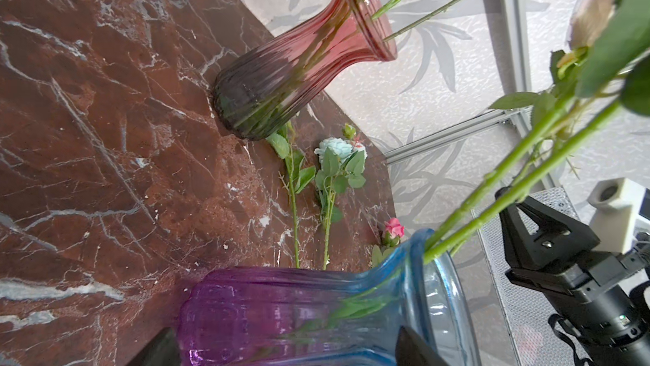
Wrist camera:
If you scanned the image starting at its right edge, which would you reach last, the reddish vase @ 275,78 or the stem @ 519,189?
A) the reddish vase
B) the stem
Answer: A) the reddish vase
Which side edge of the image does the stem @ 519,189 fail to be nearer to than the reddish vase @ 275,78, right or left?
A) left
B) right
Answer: A) left
